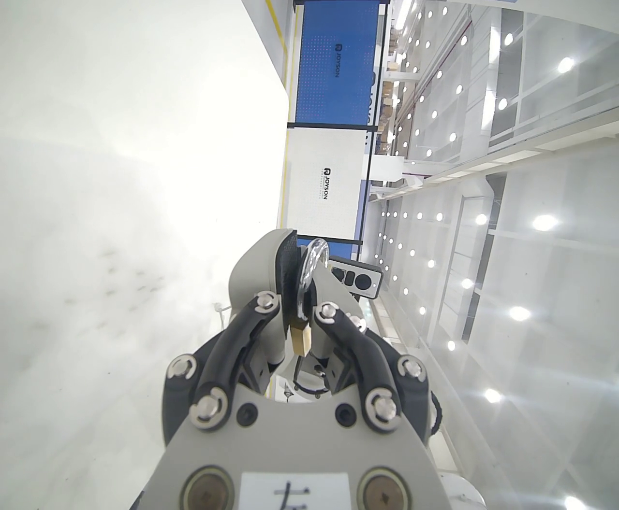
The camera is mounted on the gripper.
Judging from the image, how far is the spot at pixel (x=426, y=51) from the spot at pixel (x=457, y=373)? In feet, please. A rough figure will do. Just the number.
26
How far back from the lens is the spot at pixel (x=526, y=223)? In feet, please. A rough figure will do. Just the number.
13
Between the spot at pixel (x=89, y=215) and the spot at pixel (x=426, y=51), which is at greater depth?
spot at pixel (x=426, y=51)
Compute the depth of the spot at pixel (x=457, y=373) in camera coordinates. In feet, please. A rough figure will do. Just the number.
16
Distance between the spot at pixel (x=464, y=138) and the spot at pixel (x=89, y=215) please
In feet, please. A rough figure will do. Just the number.
22
